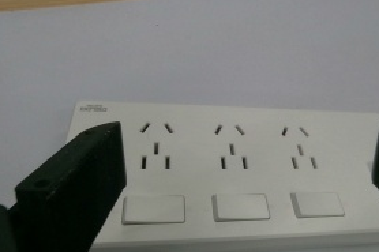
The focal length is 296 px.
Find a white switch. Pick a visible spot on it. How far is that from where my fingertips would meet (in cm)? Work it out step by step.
Where the fingertips would meet: at (245, 134), depth ≈ 11.2 cm
White switch: at (153, 210), depth ≈ 14.1 cm
Ahead = object depth - fingertip depth = 14.1 - 11.2 = 2.9 cm
Right of the fingertips ≈ -4.1 cm
Down from the fingertips ≈ 3.8 cm
Distance = √(ahead² + right² + down²) = √(2.9² + (-4.1)² + 3.8²) = 6.3 cm
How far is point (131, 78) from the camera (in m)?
0.228
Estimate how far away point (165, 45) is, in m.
0.261
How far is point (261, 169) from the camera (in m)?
0.169
